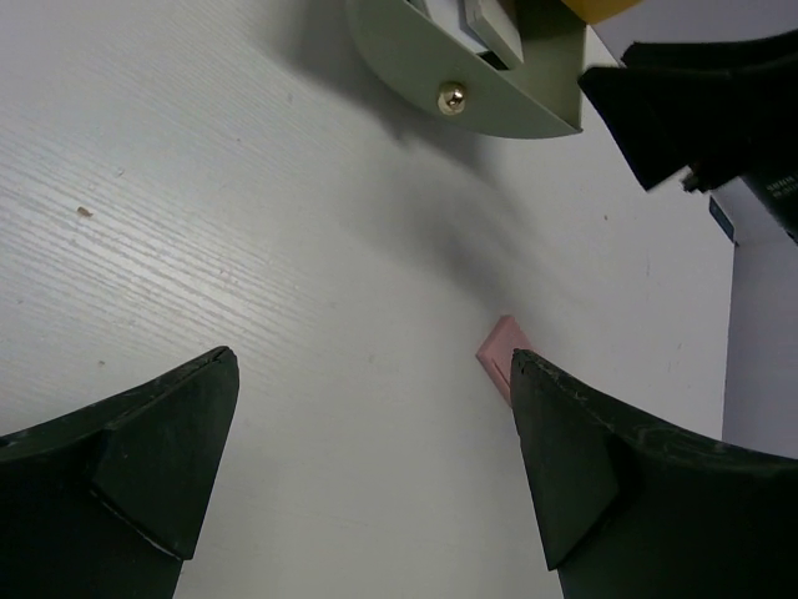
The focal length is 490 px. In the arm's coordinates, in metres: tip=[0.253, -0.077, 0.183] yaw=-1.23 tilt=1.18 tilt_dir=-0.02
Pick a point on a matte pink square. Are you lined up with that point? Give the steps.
Matte pink square: pixel (505, 337)
Where the gripper would land, going straight down: (189, 369)
Gap right in the picture ≈ 0.266 m
Gap up in the picture ≈ 0.033 m
Picture right, in the arm's axes = (cos(yaw), sin(yaw)) = (cos(-1.23), sin(-1.23)) = (0.334, -0.942)
Picture up, in the arm's axes = (-sin(yaw), cos(yaw)) = (0.942, 0.334)
Move = gap right × picture right + gap up × picture up = 0.266 × (0.334, -0.942) + 0.033 × (0.942, 0.334) = (0.120, -0.240) m
Target = tip + move = (0.253, -0.077) + (0.120, -0.240) = (0.373, -0.317) m
Length of the move = √(0.120² + (-0.240)²) = 0.268 m
Lined up (within 0.02 m)? 0.268 ≥ 0.02, so no
